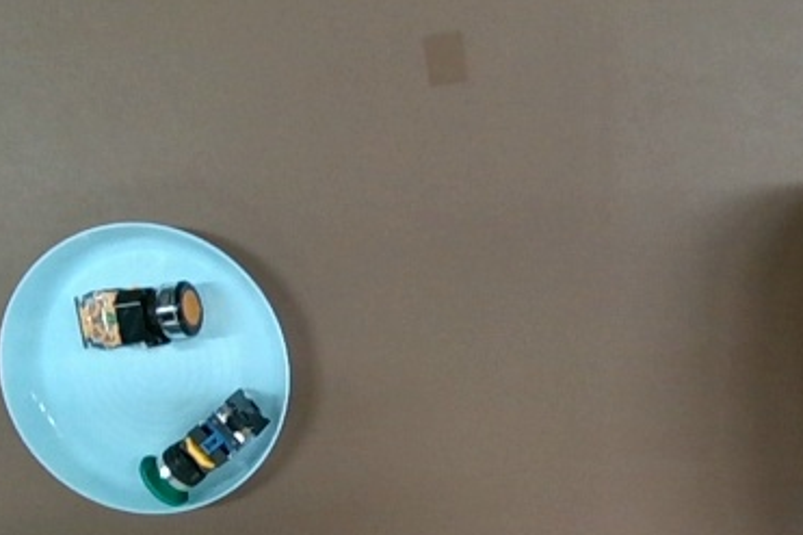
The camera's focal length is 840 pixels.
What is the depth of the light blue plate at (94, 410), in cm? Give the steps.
Physical size ≈ 18.3 cm
Edges: (143, 224), (143, 512)
Size in pixels = 512 - 224 = 288 px
Distance = focal length · physical size / size in pixels = 840 · 18.3 / 288 = 53.4 cm
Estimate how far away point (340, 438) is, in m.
0.546
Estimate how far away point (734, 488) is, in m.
0.544
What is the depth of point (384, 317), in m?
0.530
